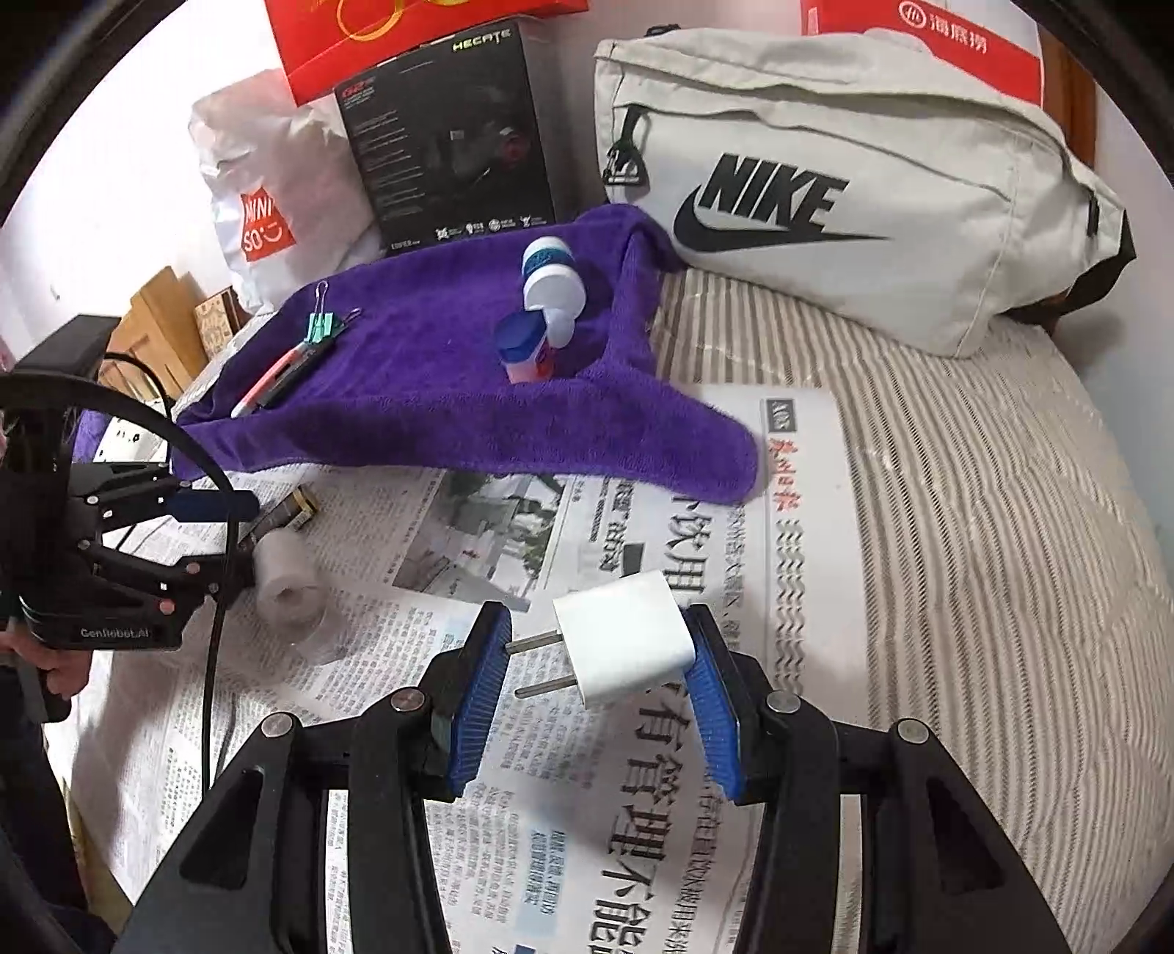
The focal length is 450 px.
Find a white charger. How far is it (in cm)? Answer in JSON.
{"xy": [625, 637], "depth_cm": 10.2}
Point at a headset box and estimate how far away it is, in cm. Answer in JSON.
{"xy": [458, 144], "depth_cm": 31.6}
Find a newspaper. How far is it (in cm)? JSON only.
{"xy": [593, 836], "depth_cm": 9.9}
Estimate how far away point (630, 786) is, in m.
0.108
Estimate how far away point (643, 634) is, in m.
0.102
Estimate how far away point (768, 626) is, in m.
0.134
